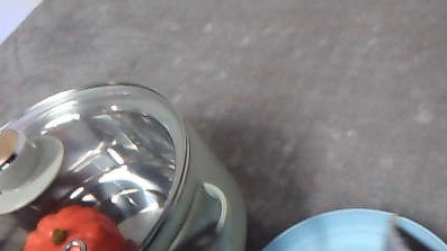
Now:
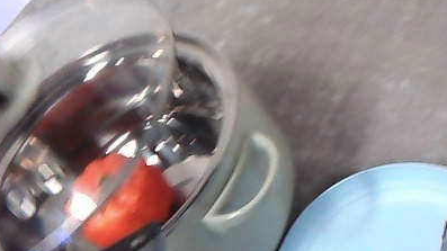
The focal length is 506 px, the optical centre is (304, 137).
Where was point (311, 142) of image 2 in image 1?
[263, 191]
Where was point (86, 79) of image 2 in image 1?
[42, 133]
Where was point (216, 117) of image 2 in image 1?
[170, 168]
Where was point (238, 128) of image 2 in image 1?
[188, 180]
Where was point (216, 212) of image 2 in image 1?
out of view
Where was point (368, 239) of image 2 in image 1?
out of view
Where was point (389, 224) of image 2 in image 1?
out of view
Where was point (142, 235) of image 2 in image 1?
on the gripper
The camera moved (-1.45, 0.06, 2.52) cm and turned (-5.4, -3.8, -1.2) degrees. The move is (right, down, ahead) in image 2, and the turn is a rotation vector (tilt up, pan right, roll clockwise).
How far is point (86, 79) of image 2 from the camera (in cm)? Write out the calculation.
In image 1: (42, 133)
Lens distortion: small
Corrected for the turn = (42, 133) rotated by (5.4, 3.8, 1.2) degrees = (83, 81)
Disparity in x = 83 - 86 = -3 px, too small to triangulate
Depth: about 45.5 cm
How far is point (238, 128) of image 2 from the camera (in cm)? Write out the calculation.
In image 1: (188, 180)
Lens distortion: small
Corrected for the turn = (188, 180) rotated by (5.4, 3.8, 1.2) degrees = (223, 130)
Disparity in x = 223 - 238 = -15 px
Pixels from centre = 223 - 304 = -81 px
Depth = (focal length * move right - pixels from centre * move ahead) / disparity = (506 * (-1.45) - (-81) * 2.52) / (-15) = (-733.7 - (-204.12)) / (-15) = -529.58 / (-15) = 35.3 cm
